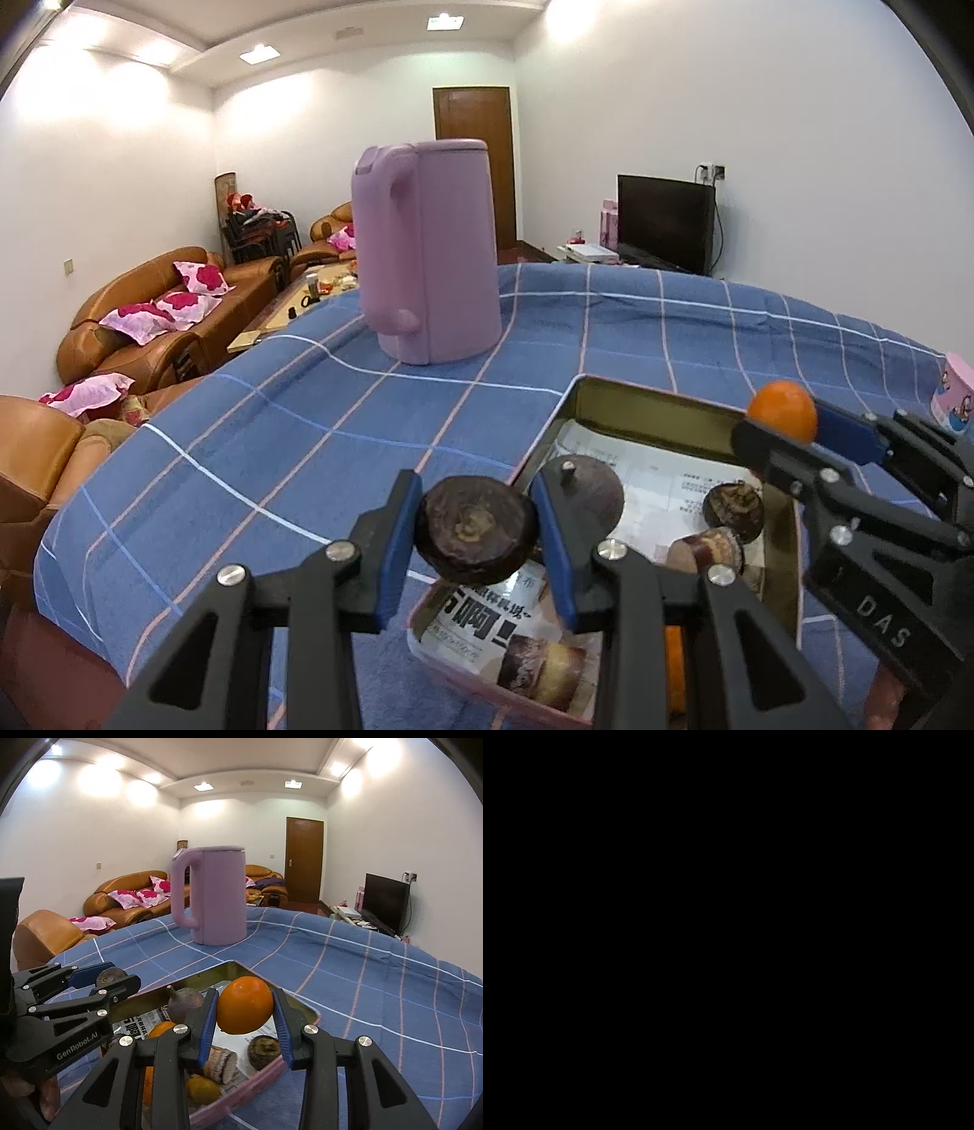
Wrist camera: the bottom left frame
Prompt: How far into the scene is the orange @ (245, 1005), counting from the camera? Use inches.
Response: I'd say 3.9 in.

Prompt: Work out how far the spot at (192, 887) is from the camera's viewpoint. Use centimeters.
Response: The spot at (192, 887) sits about 36.1 cm away.

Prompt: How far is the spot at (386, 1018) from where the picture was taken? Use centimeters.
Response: Somewhere near 19.4 cm.

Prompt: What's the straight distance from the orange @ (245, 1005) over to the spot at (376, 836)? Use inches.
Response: 96.9 in or so.

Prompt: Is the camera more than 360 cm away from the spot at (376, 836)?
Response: no

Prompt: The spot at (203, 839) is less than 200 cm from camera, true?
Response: no

